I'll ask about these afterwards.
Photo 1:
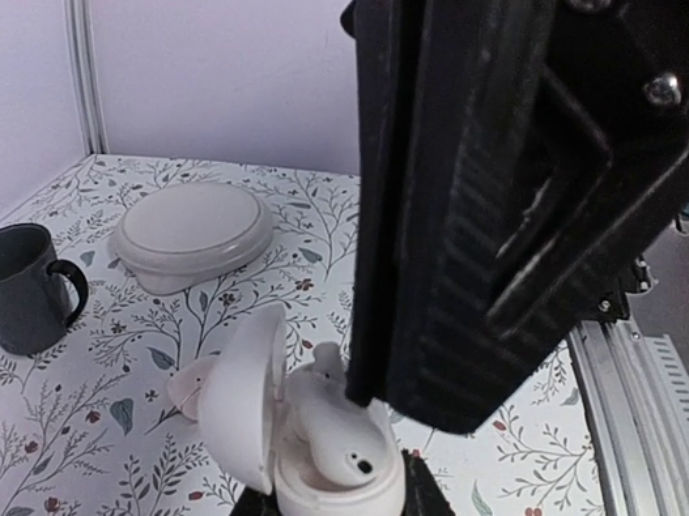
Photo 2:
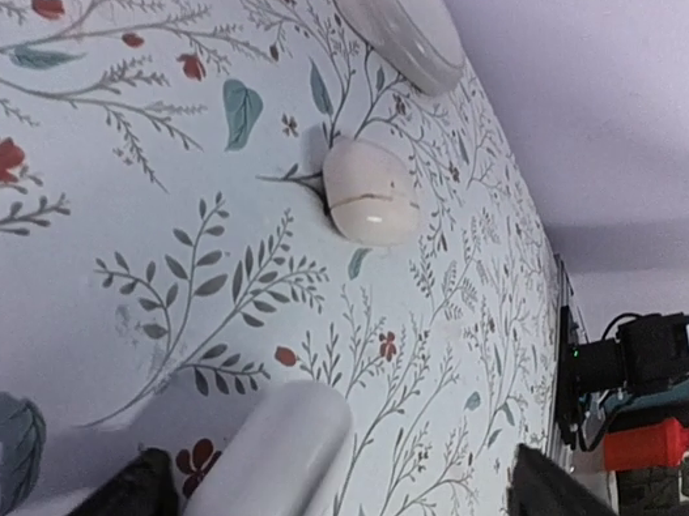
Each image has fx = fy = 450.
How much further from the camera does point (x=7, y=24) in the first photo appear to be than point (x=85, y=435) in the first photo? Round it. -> about 18 centimetres
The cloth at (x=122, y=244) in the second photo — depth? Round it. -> about 11 centimetres
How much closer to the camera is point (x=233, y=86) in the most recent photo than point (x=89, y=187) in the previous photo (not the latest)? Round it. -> 43 centimetres
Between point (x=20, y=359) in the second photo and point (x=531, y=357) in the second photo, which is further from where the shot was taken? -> point (x=531, y=357) in the second photo
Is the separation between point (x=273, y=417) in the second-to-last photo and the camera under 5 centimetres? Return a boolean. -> false
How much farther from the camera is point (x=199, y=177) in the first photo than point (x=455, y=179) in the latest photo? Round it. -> 30 centimetres
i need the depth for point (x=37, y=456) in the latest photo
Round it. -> about 7 centimetres
